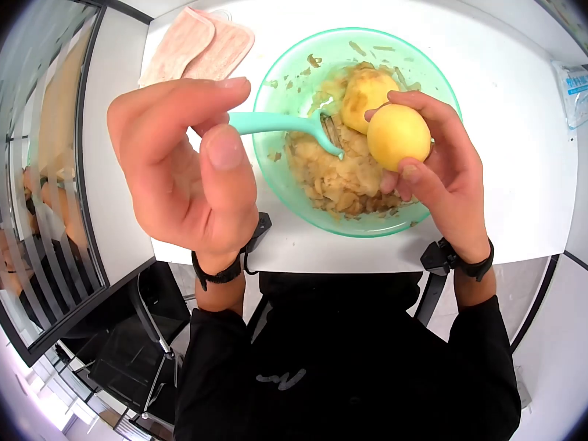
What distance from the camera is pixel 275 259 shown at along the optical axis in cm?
34.3

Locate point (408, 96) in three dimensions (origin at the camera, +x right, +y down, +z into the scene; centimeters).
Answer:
(8.1, -8.8, 12.6)

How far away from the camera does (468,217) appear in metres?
0.143

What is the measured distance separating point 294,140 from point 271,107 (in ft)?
0.207

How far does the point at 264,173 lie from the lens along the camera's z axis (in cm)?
22.8

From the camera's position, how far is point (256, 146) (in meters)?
0.224

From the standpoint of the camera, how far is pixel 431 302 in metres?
0.420

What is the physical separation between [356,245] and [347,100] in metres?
0.197

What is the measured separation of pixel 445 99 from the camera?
182mm

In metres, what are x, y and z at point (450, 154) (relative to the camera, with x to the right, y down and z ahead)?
(0.128, -0.053, 0.146)

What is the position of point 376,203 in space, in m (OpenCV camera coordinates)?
(0.094, -0.020, 0.247)

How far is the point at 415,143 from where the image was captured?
132mm

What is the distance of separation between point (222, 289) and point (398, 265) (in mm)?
267

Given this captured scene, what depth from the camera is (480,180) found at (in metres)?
0.137

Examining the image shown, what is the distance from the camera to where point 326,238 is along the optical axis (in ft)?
1.049
